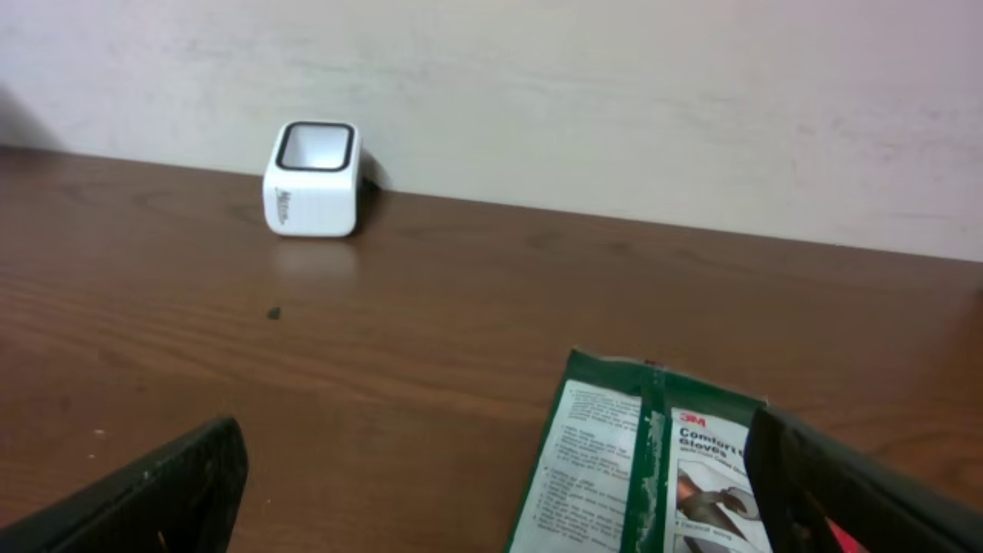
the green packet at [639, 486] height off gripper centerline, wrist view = 143mm down.
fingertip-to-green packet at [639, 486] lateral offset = 81mm to the right.
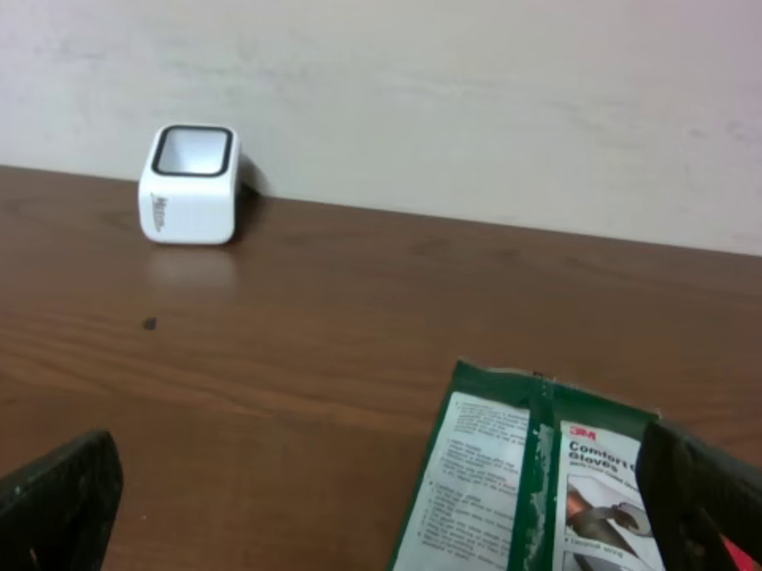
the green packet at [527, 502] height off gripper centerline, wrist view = 143mm down.
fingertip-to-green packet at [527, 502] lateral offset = 81mm to the right.
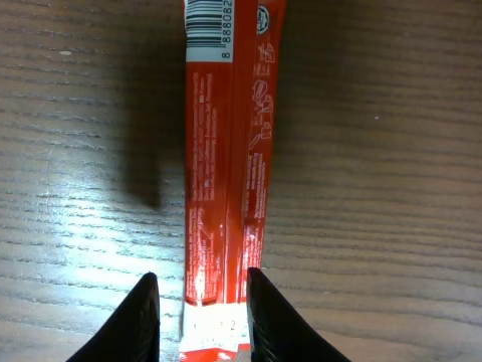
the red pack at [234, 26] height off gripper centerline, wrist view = 72mm up.
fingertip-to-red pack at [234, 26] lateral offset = 11mm to the right.
